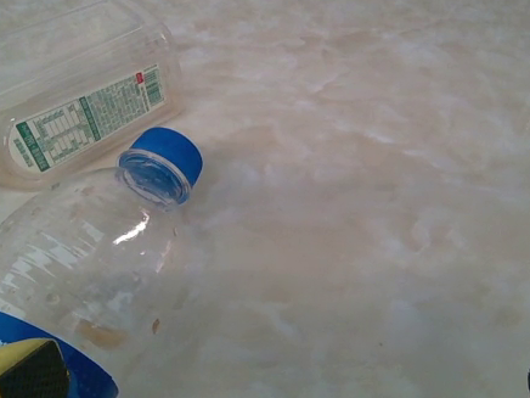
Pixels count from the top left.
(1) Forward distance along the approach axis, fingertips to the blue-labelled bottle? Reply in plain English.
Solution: 3.8 cm from the fingertips.
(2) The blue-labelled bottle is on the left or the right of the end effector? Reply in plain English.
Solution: My answer: left.
